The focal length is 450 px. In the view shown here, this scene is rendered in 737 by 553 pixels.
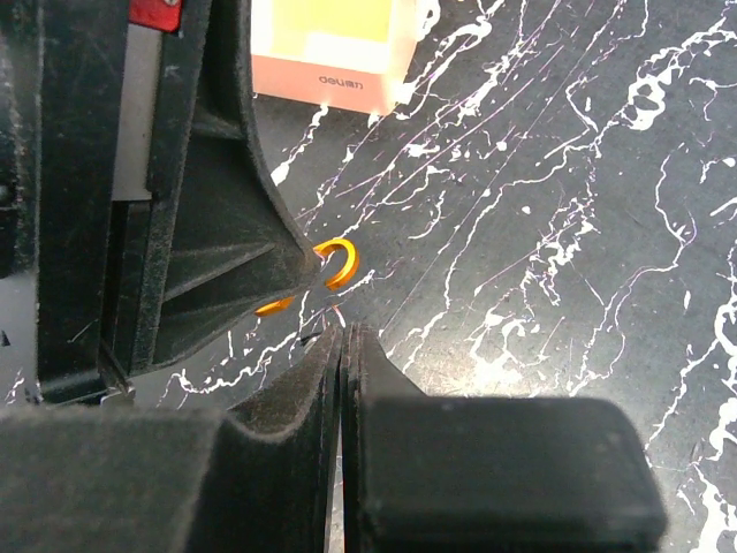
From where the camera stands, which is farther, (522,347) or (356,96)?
(356,96)

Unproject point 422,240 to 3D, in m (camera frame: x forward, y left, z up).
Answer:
(0.286, -0.033, 0.026)

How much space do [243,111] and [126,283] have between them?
4.4 centimetres

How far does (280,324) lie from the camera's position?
0.924 feet

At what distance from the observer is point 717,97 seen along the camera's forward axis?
289 millimetres

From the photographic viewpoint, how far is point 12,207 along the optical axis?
0.234 feet

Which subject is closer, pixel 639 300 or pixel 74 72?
pixel 74 72

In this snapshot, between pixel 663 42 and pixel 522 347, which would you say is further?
pixel 663 42

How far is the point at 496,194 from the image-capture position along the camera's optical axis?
28.9 cm

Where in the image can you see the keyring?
(341, 263)

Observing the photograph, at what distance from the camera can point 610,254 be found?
267 millimetres

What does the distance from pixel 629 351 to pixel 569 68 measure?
0.196 meters

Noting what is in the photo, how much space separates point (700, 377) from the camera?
0.240 metres

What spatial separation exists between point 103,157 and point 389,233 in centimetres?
22.8

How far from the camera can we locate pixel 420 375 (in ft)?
0.855

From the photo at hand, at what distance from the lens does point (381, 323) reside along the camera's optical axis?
273mm

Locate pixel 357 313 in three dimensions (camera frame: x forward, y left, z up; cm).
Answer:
(27.7, 0.7, -2.0)
